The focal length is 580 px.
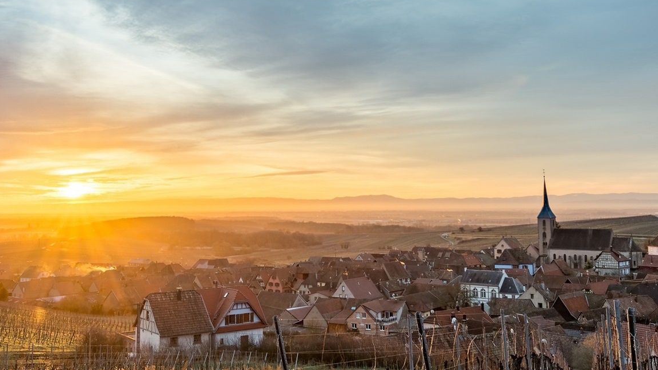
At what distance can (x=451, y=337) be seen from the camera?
1249 inches

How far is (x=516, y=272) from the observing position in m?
73.0

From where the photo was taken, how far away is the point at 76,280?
78924mm

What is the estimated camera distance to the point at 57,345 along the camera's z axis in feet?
122

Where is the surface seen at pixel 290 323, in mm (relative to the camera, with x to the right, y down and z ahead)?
(-3331, 12269, 50546)

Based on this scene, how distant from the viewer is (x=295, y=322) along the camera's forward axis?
50.8 m

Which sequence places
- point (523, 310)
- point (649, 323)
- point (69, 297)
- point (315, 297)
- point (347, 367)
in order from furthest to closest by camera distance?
point (69, 297), point (315, 297), point (523, 310), point (649, 323), point (347, 367)

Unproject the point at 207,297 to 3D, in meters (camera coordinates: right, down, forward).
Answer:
(-9.04, 8.45, 43.07)

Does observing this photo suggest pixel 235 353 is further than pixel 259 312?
No

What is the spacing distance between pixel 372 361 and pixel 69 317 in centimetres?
3729

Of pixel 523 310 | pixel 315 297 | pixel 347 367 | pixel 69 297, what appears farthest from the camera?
pixel 69 297

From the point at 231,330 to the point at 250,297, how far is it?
328 cm

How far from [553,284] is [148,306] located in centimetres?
4419

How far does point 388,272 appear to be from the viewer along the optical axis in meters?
75.8

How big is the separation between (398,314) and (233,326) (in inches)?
577

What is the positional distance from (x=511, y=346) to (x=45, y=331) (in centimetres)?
3462

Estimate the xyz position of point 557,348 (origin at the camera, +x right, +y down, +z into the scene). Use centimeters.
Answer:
(1282, 923, 3202)

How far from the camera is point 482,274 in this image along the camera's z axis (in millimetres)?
66988

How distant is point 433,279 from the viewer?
233ft

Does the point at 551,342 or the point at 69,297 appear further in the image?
the point at 69,297

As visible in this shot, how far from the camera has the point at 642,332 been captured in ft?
98.8

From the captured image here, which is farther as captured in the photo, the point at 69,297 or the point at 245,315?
the point at 69,297

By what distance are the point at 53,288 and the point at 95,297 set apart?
26.6 feet
